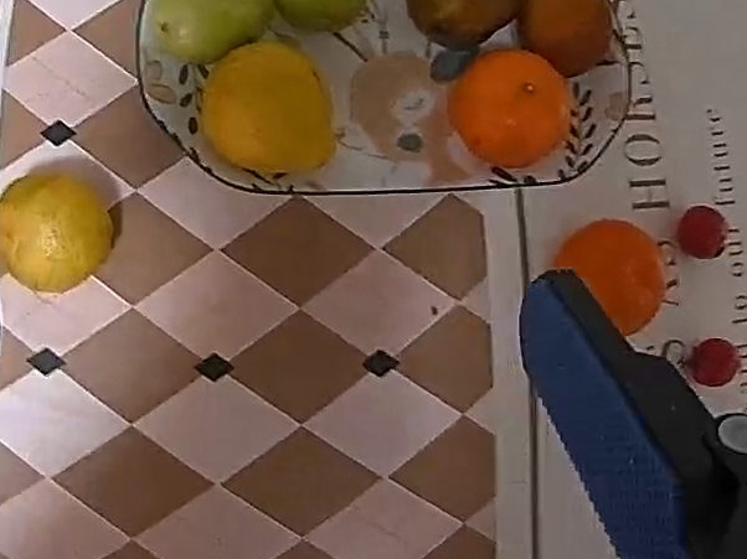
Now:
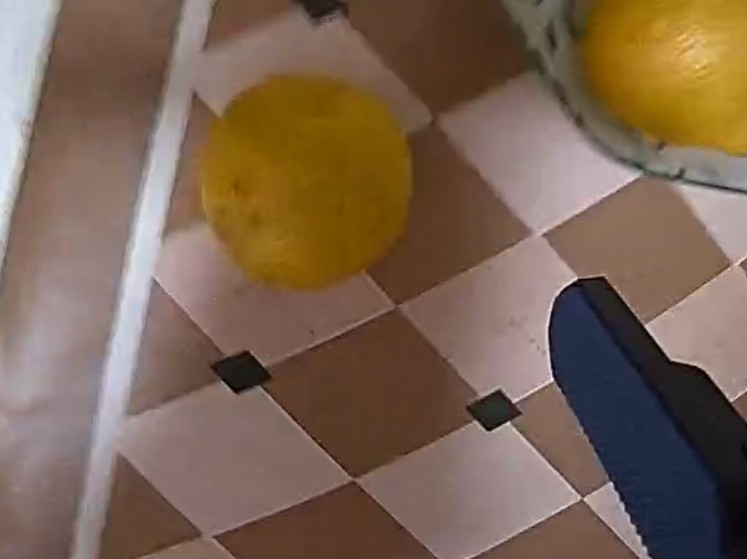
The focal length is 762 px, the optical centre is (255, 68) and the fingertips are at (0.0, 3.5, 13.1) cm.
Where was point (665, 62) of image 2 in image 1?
[236, 126]
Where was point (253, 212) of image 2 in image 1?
[15, 246]
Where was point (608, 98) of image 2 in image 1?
[218, 152]
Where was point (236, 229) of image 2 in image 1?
[12, 262]
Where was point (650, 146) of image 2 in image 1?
[268, 178]
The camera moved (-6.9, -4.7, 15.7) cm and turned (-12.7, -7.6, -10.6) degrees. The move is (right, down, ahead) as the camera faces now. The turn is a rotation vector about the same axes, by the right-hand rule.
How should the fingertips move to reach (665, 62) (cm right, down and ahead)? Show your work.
Same point in image 1: (236, 126)
Lens distortion: too large to triangulate
Estimated depth ≈ 17.9 cm
Right of the camera ≈ 10.8 cm
Down from the camera ≈ -0.1 cm
Offset = (right, down, depth) − fingertips = (10.8, -0.1, 17.9) − (0.0, 3.5, 13.1) = (10.8, -3.6, 4.8) cm
Between the fingers? no
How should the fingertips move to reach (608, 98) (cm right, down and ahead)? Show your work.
Same point in image 1: (218, 152)
Lens distortion: too large to triangulate
Estimated depth ≈ 19.7 cm
Right of the camera ≈ 9.9 cm
Down from the camera ≈ 0.8 cm
Offset = (right, down, depth) − fingertips = (9.9, 0.8, 19.7) − (0.0, 3.5, 13.1) = (9.9, -2.7, 6.6) cm
Between the fingers? no
